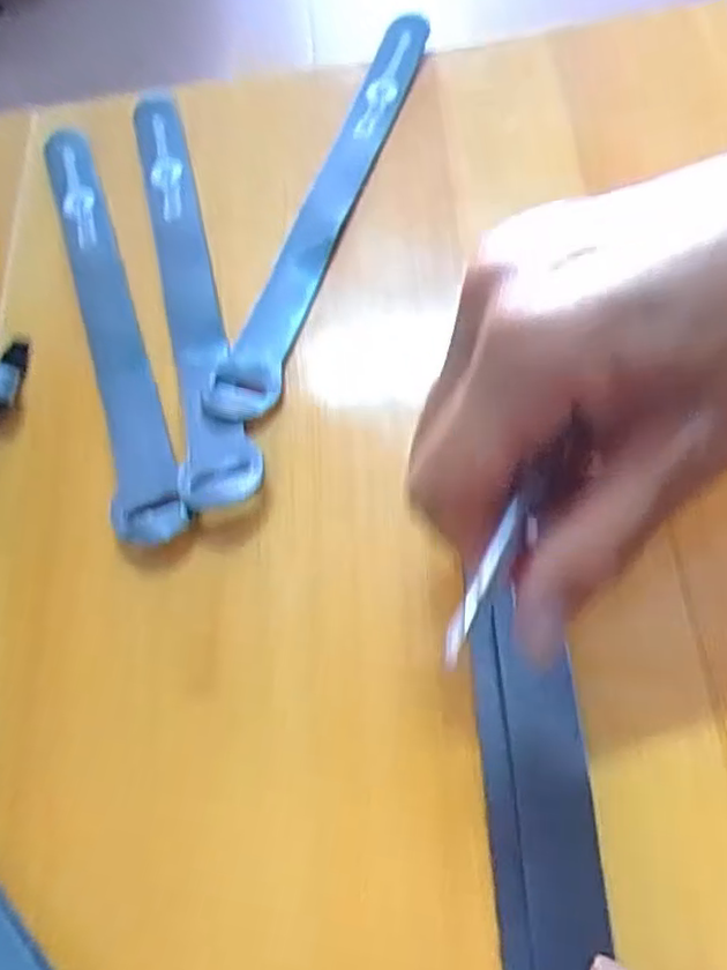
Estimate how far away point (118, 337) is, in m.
0.269
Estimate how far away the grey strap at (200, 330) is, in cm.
27.5
